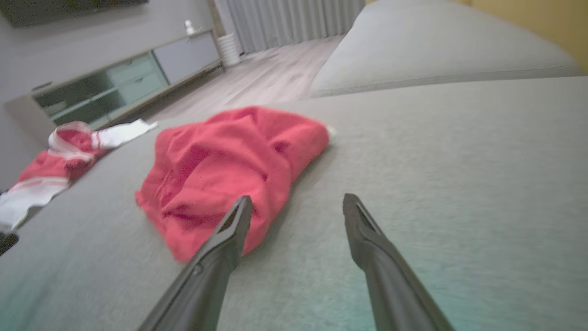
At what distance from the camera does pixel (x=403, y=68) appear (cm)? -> 48.3 cm.
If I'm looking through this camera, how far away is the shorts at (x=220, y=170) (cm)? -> 16.8 cm.
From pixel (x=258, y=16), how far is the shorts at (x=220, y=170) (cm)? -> 398.4 cm.
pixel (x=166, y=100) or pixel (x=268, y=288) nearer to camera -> Pixel (x=268, y=288).
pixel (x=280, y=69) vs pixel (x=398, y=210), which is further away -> Pixel (x=280, y=69).
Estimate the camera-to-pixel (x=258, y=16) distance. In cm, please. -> 327.6 cm.
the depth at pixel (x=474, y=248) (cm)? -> 12.8 cm.
